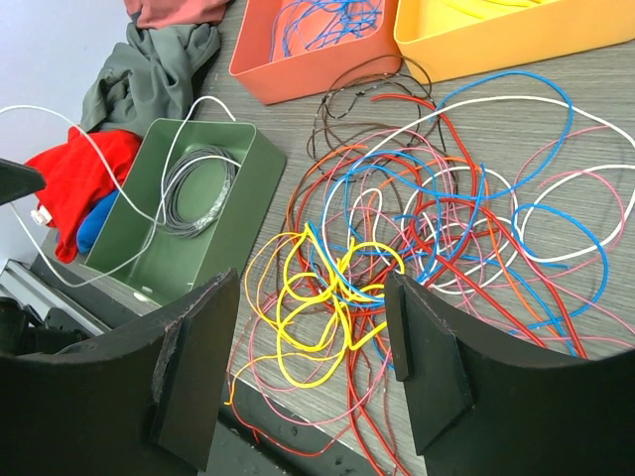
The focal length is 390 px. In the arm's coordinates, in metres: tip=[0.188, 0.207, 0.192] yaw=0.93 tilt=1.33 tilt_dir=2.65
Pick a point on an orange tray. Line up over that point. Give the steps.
Orange tray: pixel (308, 73)
Going straight down, the gripper lands at: (433, 344)
Gap right in the image ≈ -0.087 m
Gap up in the image ≈ 0.274 m
Image right, in the arm's axes = (cos(yaw), sin(yaw)) = (cos(0.93), sin(0.93)) = (0.598, 0.802)
Image up, in the arm's axes = (-sin(yaw), cos(yaw)) = (-0.802, 0.598)
Move = gap right × image right + gap up × image up = -0.087 × (0.598, 0.802) + 0.274 × (-0.802, 0.598) = (-0.272, 0.094) m
Target = tip + move = (0.188, 0.207) + (-0.272, 0.094) = (-0.084, 0.301) m
Distance to move = √((-0.272)² + 0.094²) = 0.288 m
Lined up before moving (within 0.02 m)? 0.288 ≥ 0.02, so no
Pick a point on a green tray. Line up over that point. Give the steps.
Green tray: pixel (175, 265)
Going straight down, the gripper lands at: (433, 344)
Gap right in the image ≈ -0.289 m
Gap up in the image ≈ 0.108 m
Image right, in the arm's axes = (cos(yaw), sin(yaw)) = (cos(0.93), sin(0.93)) = (0.598, 0.802)
Image up, in the arm's axes = (-sin(yaw), cos(yaw)) = (-0.802, 0.598)
Move = gap right × image right + gap up × image up = -0.289 × (0.598, 0.802) + 0.108 × (-0.802, 0.598) = (-0.259, -0.167) m
Target = tip + move = (0.188, 0.207) + (-0.259, -0.167) = (-0.071, 0.040) m
Distance to move = √((-0.259)² + (-0.167)²) = 0.308 m
Lined up before moving (within 0.02 m)? 0.308 ≥ 0.02, so no
